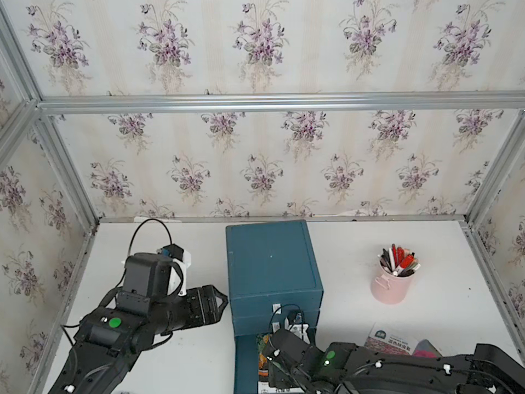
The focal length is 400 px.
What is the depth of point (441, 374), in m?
0.50
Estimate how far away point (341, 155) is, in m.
1.12
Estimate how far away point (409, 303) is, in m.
1.05
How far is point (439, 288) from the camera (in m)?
1.06
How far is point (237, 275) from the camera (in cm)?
81.8
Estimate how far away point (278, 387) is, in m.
0.77
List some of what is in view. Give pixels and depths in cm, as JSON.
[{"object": "red and black pens", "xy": [394, 259], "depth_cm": 100.1}, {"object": "pink pen cup", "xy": [389, 288], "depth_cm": 97.3}]
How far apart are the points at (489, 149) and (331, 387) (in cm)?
84.8
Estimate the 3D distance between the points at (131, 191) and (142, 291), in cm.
70.4
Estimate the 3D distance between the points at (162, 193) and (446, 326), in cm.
86.1
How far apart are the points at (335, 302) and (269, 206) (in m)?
0.37
